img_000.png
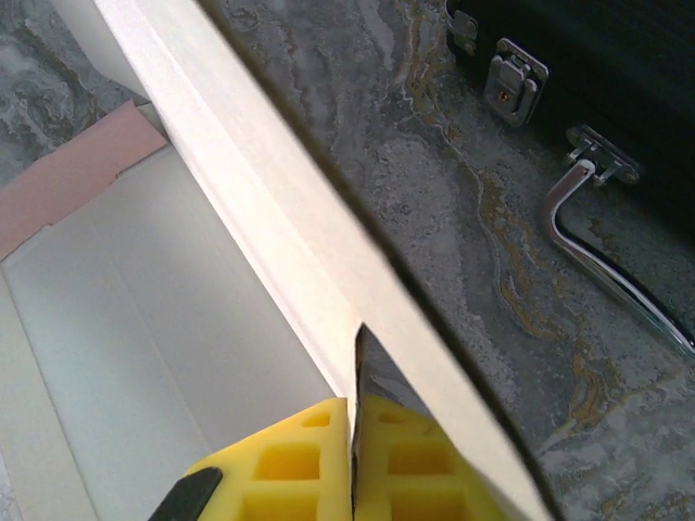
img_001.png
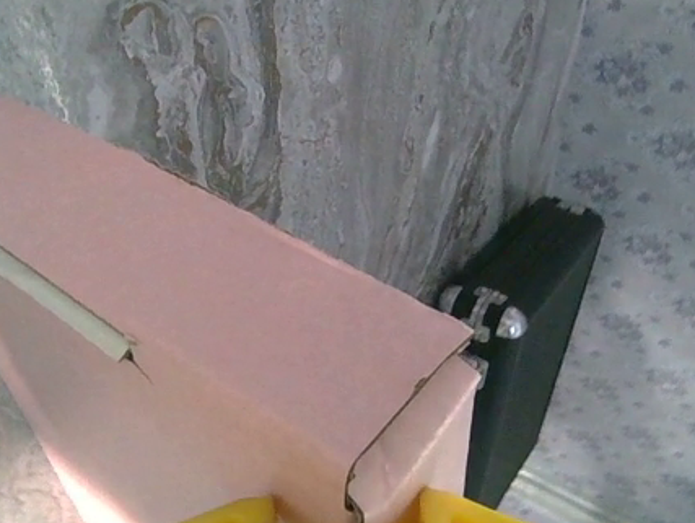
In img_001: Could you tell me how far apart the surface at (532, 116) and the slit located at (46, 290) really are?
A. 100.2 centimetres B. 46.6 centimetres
B.
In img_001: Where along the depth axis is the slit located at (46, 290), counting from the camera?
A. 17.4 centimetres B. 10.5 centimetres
B.
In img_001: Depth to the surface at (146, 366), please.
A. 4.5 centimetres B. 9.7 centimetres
B.
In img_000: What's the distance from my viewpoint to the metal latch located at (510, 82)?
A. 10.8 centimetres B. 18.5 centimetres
B.
